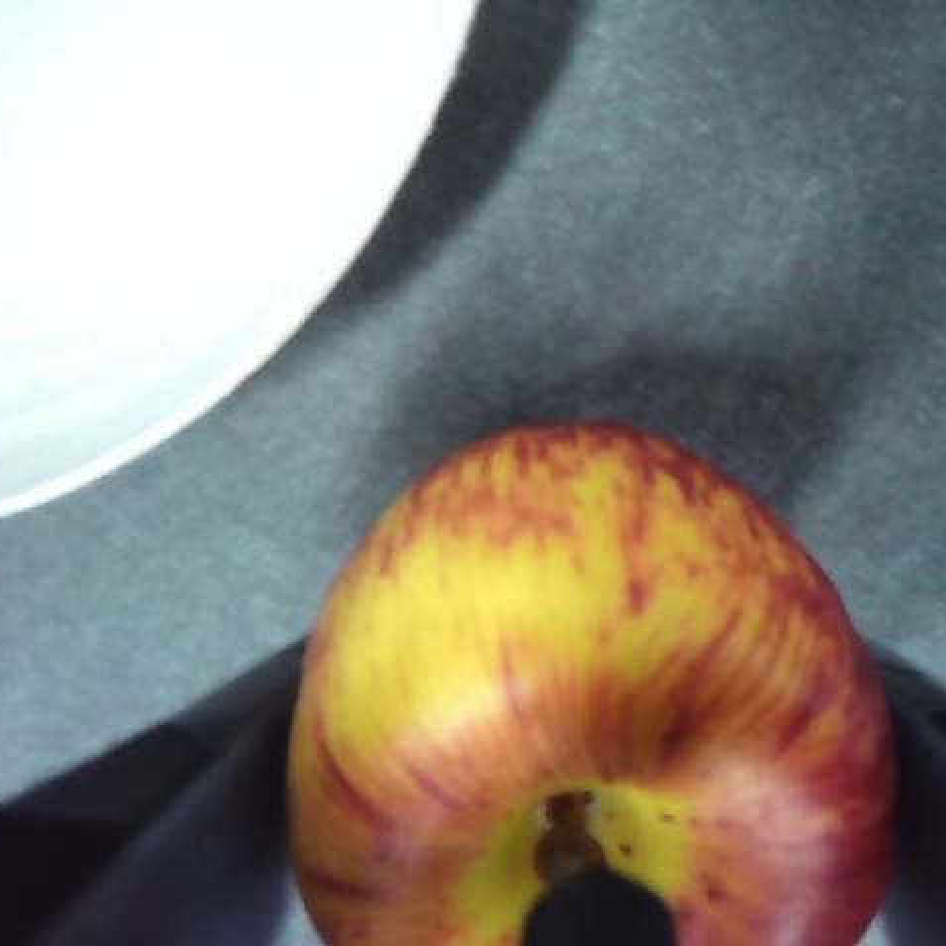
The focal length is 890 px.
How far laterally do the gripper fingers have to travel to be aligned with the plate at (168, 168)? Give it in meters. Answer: left: 0.059
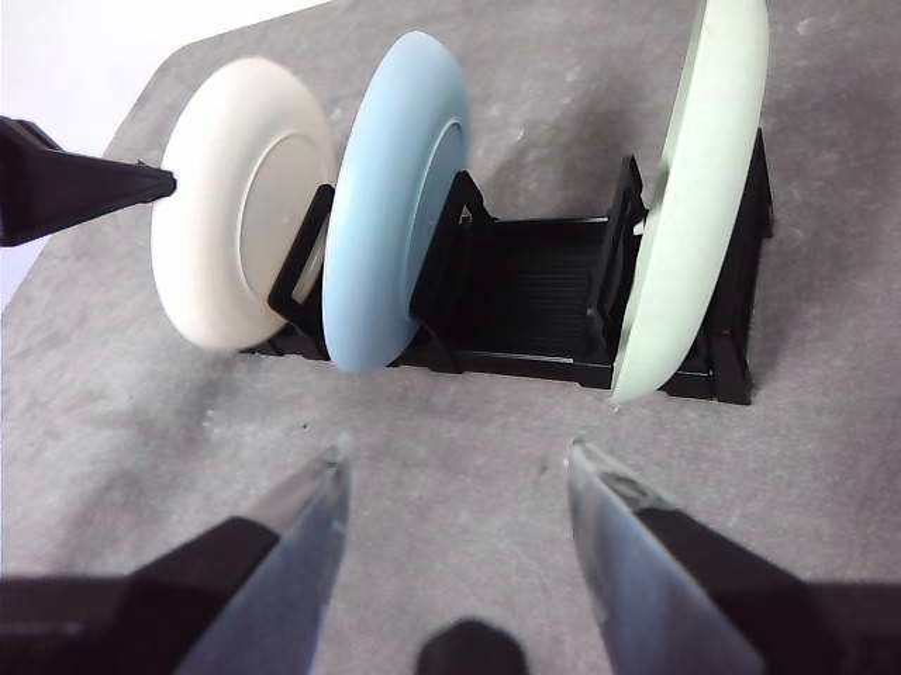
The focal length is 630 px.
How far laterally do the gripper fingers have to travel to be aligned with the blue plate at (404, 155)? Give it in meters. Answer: left: 0.026
